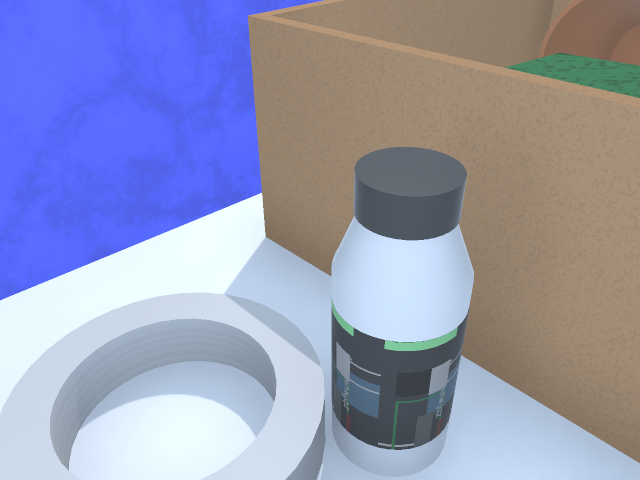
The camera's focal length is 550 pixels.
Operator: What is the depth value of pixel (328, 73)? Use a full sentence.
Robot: Pixel (328, 73) has a depth from the camera of 229 mm.
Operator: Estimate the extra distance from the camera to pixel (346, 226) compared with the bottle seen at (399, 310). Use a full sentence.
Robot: Taking the bottle seen at (399, 310) as the reference, pixel (346, 226) is farther away by 110 mm.
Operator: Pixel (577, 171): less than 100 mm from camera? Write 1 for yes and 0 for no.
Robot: 0
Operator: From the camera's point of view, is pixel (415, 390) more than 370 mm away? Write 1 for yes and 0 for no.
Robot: 0
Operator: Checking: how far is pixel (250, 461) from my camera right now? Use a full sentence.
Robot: The camera sees pixel (250, 461) at a depth of 169 mm.
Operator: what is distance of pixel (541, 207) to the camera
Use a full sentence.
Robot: The camera is separated from pixel (541, 207) by 182 mm.
